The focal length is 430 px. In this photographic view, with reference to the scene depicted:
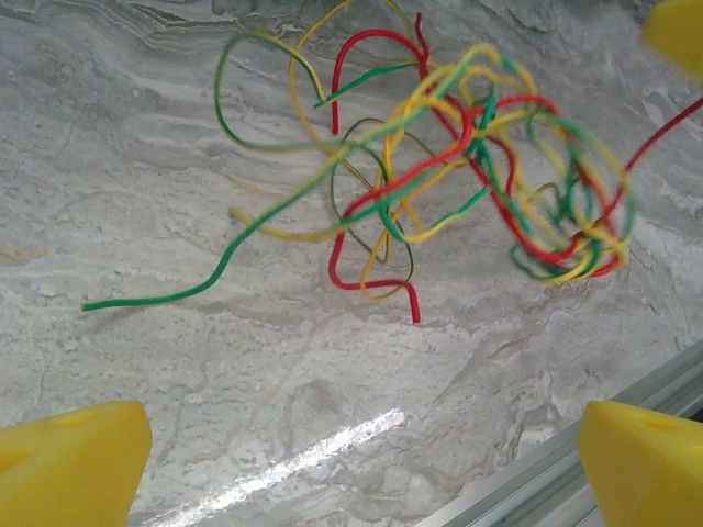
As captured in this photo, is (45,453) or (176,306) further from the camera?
(176,306)

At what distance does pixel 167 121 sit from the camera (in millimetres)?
181

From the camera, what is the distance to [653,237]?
0.353 meters

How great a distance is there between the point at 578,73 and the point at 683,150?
0.154m

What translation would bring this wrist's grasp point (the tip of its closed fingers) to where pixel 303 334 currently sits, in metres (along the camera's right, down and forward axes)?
(-0.026, -0.003, 0.106)

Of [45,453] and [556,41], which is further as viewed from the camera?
[556,41]

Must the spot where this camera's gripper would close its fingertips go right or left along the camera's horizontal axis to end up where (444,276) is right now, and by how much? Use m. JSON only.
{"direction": "right", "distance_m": 0.048}

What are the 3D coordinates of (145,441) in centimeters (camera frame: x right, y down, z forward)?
(-4.7, 3.9, 9.4)

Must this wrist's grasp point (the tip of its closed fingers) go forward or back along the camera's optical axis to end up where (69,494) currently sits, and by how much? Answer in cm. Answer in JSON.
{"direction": "back", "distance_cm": 2.2}

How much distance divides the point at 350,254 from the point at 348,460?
9.8 centimetres

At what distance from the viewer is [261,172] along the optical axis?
19.9 centimetres

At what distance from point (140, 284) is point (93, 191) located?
0.131 ft

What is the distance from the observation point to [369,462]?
8.15 inches

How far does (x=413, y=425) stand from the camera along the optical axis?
22.2cm

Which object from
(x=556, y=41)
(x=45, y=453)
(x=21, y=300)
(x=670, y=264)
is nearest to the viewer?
(x=45, y=453)

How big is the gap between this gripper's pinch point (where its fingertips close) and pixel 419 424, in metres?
0.142

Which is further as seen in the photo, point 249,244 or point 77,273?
point 249,244

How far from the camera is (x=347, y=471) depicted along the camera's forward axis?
0.660 ft

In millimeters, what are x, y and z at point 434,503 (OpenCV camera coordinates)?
(40, 124, 222)

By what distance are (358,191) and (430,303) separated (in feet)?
0.236

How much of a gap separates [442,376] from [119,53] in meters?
0.214

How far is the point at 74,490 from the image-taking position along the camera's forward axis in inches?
2.82

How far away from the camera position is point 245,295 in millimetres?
188

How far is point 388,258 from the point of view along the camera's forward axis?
0.742ft

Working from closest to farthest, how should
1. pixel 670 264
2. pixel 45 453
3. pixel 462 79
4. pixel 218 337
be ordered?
pixel 45 453, pixel 218 337, pixel 462 79, pixel 670 264

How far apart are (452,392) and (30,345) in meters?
0.193

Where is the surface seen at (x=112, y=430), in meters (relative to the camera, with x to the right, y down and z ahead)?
(-0.047, 0.032, 0.082)
